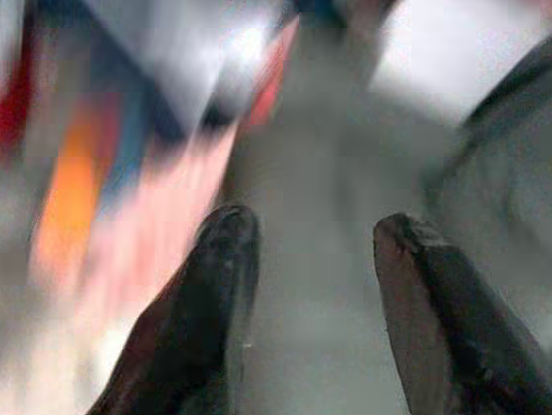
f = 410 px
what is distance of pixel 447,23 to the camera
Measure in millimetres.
About 883 mm.
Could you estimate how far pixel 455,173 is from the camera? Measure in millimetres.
About 936 mm.
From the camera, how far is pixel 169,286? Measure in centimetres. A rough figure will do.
About 7 cm.
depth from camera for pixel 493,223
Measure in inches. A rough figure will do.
About 33 in.
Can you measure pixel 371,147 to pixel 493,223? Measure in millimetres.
About 304 mm.
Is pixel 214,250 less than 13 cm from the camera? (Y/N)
Y.
